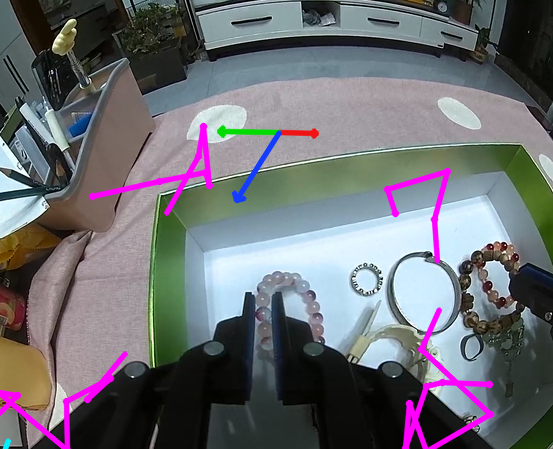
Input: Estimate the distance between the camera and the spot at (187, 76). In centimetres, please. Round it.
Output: 129 cm
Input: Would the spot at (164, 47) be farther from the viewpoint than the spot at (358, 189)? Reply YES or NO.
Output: YES
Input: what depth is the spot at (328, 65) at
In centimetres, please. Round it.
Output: 122 cm
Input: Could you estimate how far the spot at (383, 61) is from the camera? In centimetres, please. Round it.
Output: 125 cm
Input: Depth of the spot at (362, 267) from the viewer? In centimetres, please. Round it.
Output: 17 cm
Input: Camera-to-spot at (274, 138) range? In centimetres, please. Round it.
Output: 25 cm
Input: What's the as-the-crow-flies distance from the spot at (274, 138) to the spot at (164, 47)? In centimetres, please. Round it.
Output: 146 cm
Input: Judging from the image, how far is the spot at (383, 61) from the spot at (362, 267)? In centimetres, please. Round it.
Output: 163 cm
